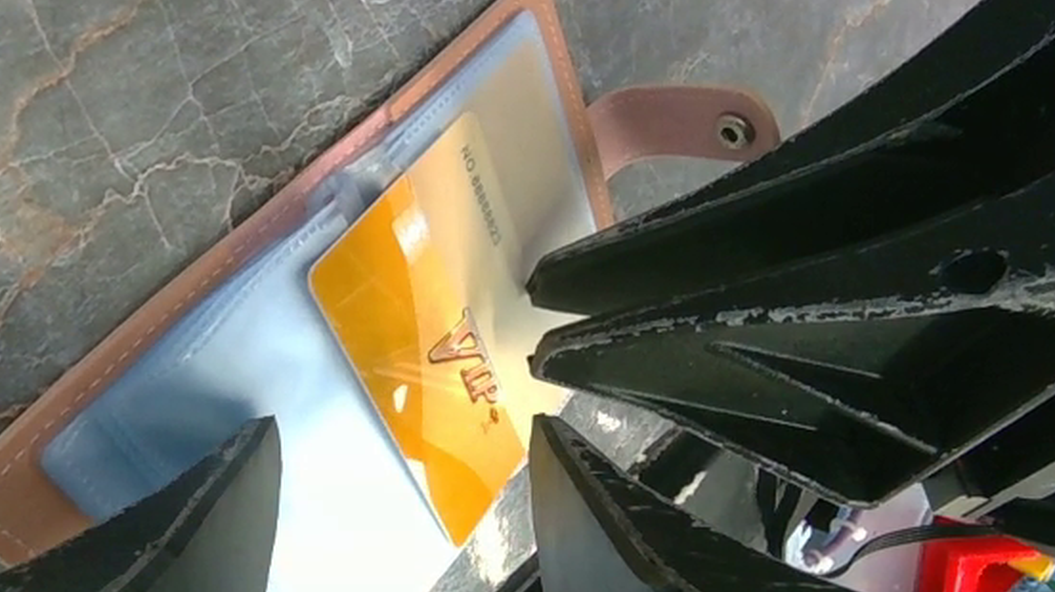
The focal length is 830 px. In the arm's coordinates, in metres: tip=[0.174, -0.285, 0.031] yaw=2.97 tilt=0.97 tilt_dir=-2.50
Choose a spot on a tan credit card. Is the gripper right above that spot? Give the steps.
Tan credit card: pixel (436, 321)
Spot straight below the gripper: (339, 415)
Error right in the picture ~ 0.024 m
Error up in the picture ~ 0.015 m
Picture right, in the arm's axes = (cos(yaw), sin(yaw)) = (cos(2.97), sin(2.97)) = (-0.985, 0.171)
Picture up, in the arm's axes = (-sin(yaw), cos(yaw)) = (-0.171, -0.985)
Move = error right * picture right + error up * picture up = 0.024 * (-0.985, 0.171) + 0.015 * (-0.171, -0.985) = (-0.026, -0.011) m
New position = tip + move = (0.174, -0.285) + (-0.026, -0.011) = (0.148, -0.296) m
Length of the move = sqrt((-0.026)**2 + (-0.011)**2) = 0.028 m
Lined up (within 0.02 m)? 0.028 >= 0.02, so no
